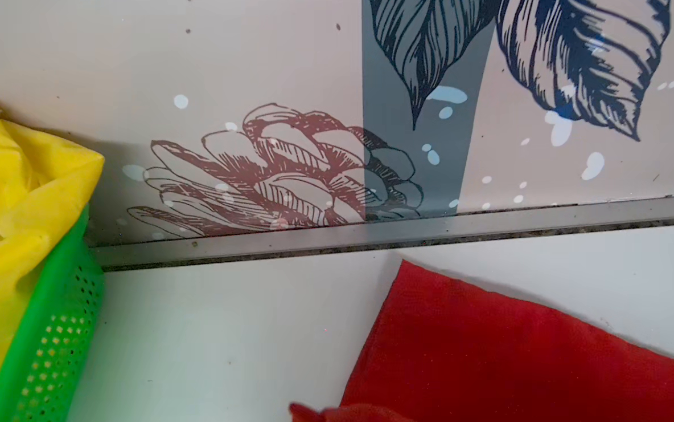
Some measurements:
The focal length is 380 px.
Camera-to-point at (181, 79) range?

Approximately 26.1 centimetres

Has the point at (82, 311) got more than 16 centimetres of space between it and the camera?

Yes

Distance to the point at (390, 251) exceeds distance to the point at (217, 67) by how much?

Approximately 7.7 centimetres

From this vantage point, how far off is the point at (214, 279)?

Approximately 33.1 centimetres

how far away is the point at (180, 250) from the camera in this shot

Approximately 36.8 centimetres

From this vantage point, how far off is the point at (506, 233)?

Approximately 35.5 centimetres

